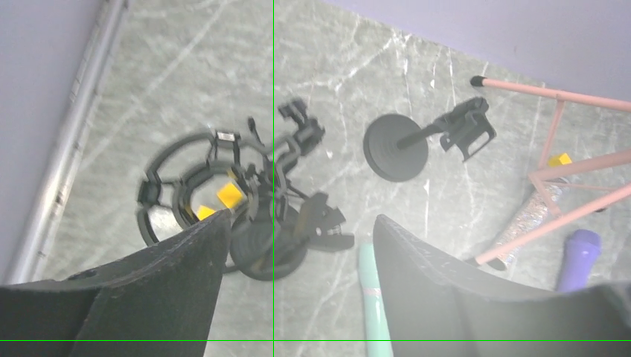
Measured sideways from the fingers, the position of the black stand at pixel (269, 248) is 25 mm to the left.
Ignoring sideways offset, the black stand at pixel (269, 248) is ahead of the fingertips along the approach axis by 20 mm.
